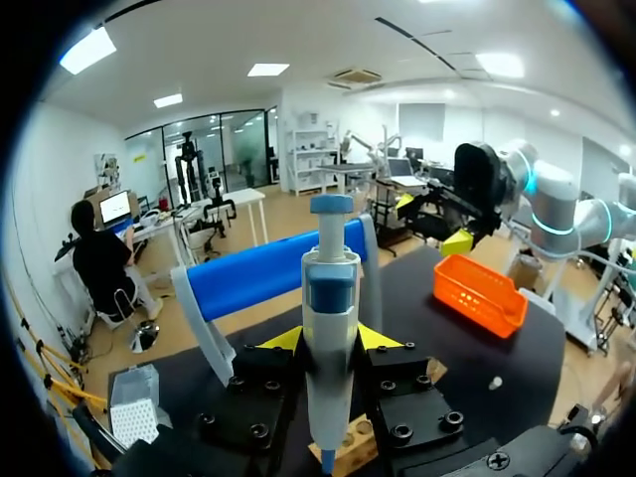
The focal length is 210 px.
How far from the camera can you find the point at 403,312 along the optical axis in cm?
49.9

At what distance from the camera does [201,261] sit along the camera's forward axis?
2169 mm

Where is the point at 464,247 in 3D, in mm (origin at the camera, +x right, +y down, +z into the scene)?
(167, -1, 220)

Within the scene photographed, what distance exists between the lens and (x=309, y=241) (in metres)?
0.284

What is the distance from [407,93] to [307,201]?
11.588 ft

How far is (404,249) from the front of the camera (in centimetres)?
232.8

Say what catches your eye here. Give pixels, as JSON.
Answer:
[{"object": "pipette", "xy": [329, 328]}]

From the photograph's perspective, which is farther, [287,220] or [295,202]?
[295,202]

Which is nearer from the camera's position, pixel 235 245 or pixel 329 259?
pixel 329 259

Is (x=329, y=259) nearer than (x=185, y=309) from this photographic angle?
Yes

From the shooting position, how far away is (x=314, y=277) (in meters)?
0.083

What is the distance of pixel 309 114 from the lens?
405.4cm

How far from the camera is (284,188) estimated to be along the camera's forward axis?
4.897 m

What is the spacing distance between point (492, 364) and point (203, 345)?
559 millimetres

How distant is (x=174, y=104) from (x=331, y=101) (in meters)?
3.745

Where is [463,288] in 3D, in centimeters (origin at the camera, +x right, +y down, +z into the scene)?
(33.7, 10.0, 44.1)

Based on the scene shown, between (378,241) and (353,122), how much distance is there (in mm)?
4007

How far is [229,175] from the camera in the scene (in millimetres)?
4903
